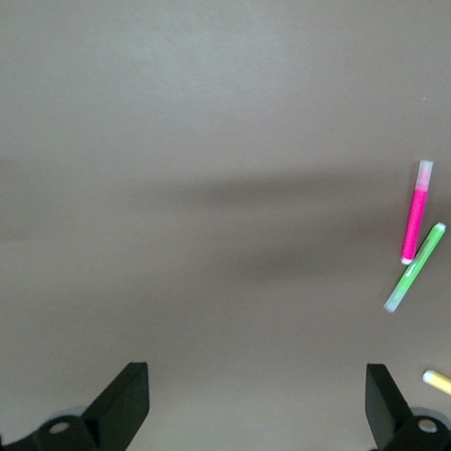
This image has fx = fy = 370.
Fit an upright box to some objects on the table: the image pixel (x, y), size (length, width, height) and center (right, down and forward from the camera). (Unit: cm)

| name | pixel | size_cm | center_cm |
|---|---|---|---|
| green marker | [435, 235] | [13.2, 1.6, 1.6] | [24.1, 5.5, 44.5] |

